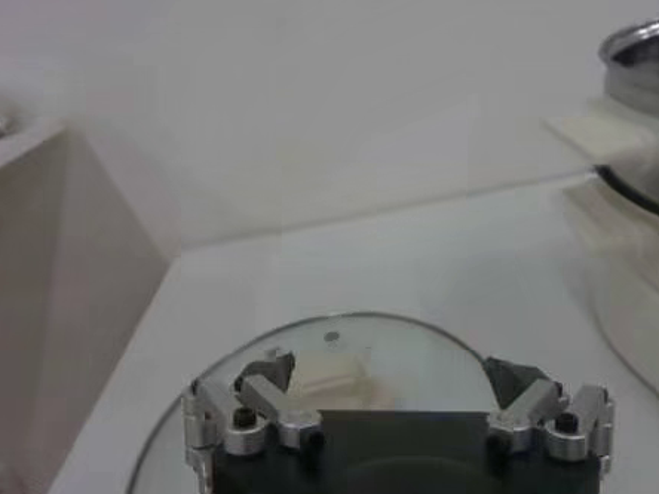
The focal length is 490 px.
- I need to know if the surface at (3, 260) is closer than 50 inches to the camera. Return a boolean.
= true
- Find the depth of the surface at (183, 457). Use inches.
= 14.9
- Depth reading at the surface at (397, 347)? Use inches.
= 16.4
